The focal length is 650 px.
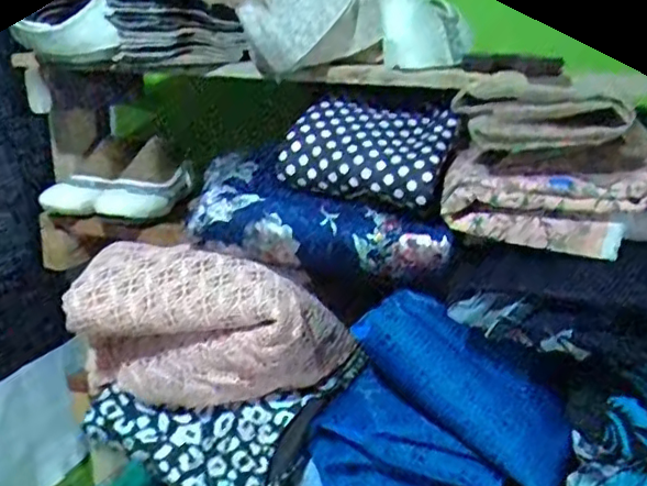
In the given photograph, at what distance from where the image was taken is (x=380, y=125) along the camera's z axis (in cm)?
70.3

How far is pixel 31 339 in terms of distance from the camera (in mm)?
949

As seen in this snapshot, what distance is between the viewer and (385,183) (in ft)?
2.103

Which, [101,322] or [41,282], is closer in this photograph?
[101,322]

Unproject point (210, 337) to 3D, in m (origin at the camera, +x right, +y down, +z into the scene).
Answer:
(-0.126, 0.105, 0.720)

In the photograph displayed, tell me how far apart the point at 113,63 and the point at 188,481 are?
483 millimetres

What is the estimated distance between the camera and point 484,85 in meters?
0.639

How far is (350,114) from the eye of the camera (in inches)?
28.12

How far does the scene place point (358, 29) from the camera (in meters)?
0.707

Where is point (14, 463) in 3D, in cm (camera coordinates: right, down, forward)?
(-45.3, 32.3, 94.6)

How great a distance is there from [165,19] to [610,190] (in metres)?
0.507

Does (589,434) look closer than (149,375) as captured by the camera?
Yes

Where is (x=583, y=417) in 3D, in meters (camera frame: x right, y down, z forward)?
(0.245, 0.164, 0.607)

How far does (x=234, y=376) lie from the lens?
738 mm

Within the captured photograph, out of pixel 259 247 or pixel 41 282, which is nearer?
pixel 259 247

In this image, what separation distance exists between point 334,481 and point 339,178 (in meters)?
0.336

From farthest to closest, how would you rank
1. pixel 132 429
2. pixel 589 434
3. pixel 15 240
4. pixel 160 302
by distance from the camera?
pixel 15 240 → pixel 132 429 → pixel 160 302 → pixel 589 434

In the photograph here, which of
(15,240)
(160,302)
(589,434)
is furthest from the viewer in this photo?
(15,240)

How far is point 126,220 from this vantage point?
810mm

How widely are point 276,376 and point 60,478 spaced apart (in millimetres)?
573

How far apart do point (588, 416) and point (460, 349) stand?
13.1cm

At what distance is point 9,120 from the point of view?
86.6 centimetres

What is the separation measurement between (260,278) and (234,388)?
0.143 m
